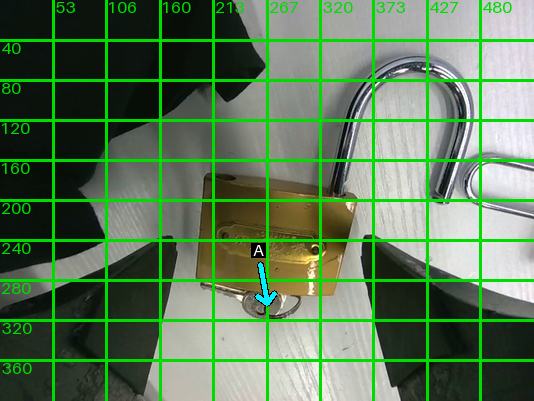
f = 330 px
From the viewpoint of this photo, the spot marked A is 16.2 centimetres away.
